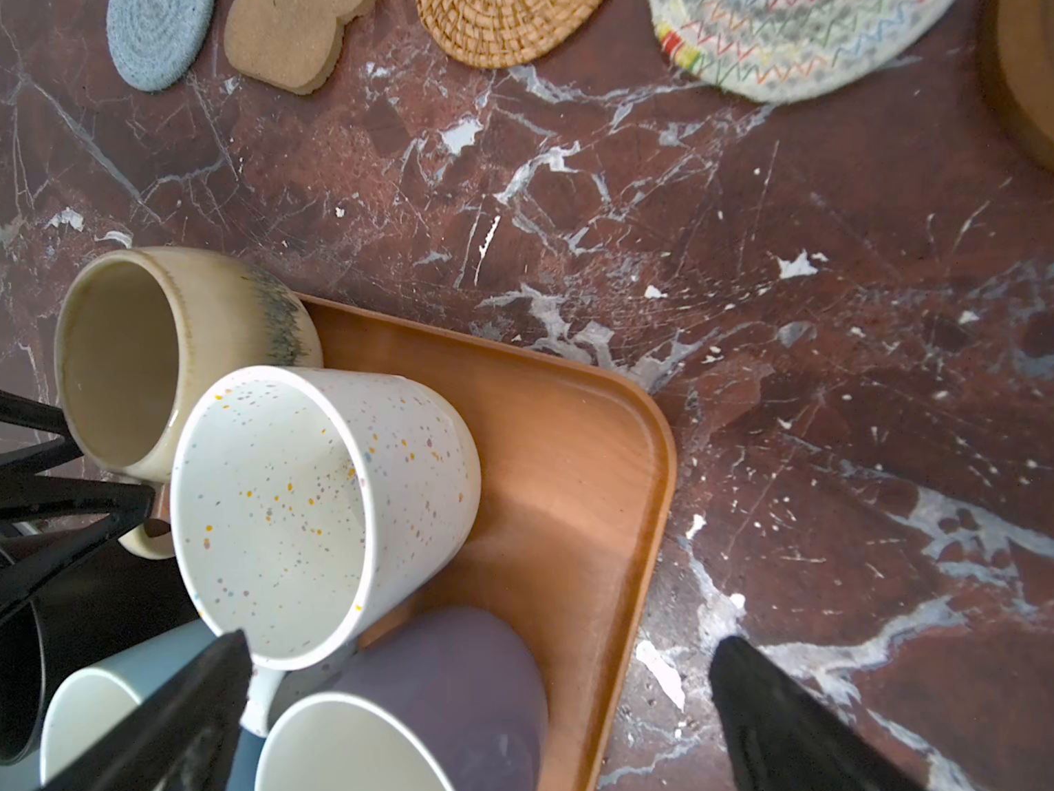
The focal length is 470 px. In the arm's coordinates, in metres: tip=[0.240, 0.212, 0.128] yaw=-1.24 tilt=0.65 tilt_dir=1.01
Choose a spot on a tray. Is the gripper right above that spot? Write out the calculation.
Tray: at (552, 563)
Spot straight below the gripper: (584, 522)
Error right in the picture ≈ -0.015 m
Error up in the picture ≈ -0.018 m
Picture right, in the arm's axes = (cos(yaw), sin(yaw)) = (cos(-1.24), sin(-1.24)) = (0.325, -0.946)
Picture up, in the arm's axes = (-sin(yaw), cos(yaw)) = (0.946, 0.325)
Move = error right · picture right + error up · picture up = -0.015 · (0.325, -0.946) + (-0.018) · (0.946, 0.325) = (-0.022, 0.008) m
Goal = tip + move = (0.240, 0.212) + (-0.022, 0.008) = (0.218, 0.220) m
Length of the move = √((-0.022)² + 0.008²) = 0.023 m
Lined up (within 0.02 m)? 0.023 ≥ 0.02, so no
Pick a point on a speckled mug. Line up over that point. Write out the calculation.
Speckled mug: at (327, 468)
Spot straight below the gripper: (584, 522)
Error right in the picture ≈ -0.117 m
Error up in the picture ≈ 0.018 m
Picture right, in the arm's axes = (cos(yaw), sin(yaw)) = (cos(-1.24), sin(-1.24)) = (0.325, -0.946)
Picture up, in the arm's axes = (-sin(yaw), cos(yaw)) = (0.946, 0.325)
Move = error right · picture right + error up · picture up = -0.117 · (0.325, -0.946) + 0.018 · (0.946, 0.325) = (-0.021, 0.117) m
Goal = tip + move = (0.240, 0.212) + (-0.021, 0.117) = (0.219, 0.329) m
Length of the move = √((-0.021)² + 0.117²) = 0.119 m
Lined up before moving (within 0.02 m)? 0.119 ≥ 0.02, so no
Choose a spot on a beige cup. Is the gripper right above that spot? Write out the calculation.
Beige cup: at (208, 328)
Spot straight below the gripper: (584, 522)
Error right in the picture ≈ -0.128 m
Error up in the picture ≈ 0.075 m
Picture right, in the arm's axes = (cos(yaw), sin(yaw)) = (cos(-1.24), sin(-1.24)) = (0.325, -0.946)
Picture up, in the arm's axes = (-sin(yaw), cos(yaw)) = (0.946, 0.325)
Move = error right · picture right + error up · picture up = -0.128 · (0.325, -0.946) + 0.075 · (0.946, 0.325) = (0.029, 0.145) m
Goal = tip + move = (0.240, 0.212) + (0.029, 0.145) = (0.269, 0.357) m
Length of the move = √(0.029² + 0.145²) = 0.148 m
Lined up (within 0.02 m)? 0.148 ≥ 0.02, so no
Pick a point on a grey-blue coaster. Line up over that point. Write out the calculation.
Grey-blue coaster: at (157, 15)
Spot straight below the gripper: (584, 522)
Error right in the picture ≈ -0.280 m
Error up in the picture ≈ 0.292 m
Picture right, in the arm's axes = (cos(yaw), sin(yaw)) = (cos(-1.24), sin(-1.24)) = (0.325, -0.946)
Picture up, in the arm's axes = (-sin(yaw), cos(yaw)) = (0.946, 0.325)
Move = error right · picture right + error up · picture up = -0.280 · (0.325, -0.946) + 0.292 · (0.946, 0.325) = (0.185, 0.360) m
Goal = tip + move = (0.240, 0.212) + (0.185, 0.360) = (0.425, 0.572) m
Length of the move = √(0.185² + 0.360²) = 0.405 m
Lined up before moving (within 0.02 m)? 0.405 ≥ 0.02, so no
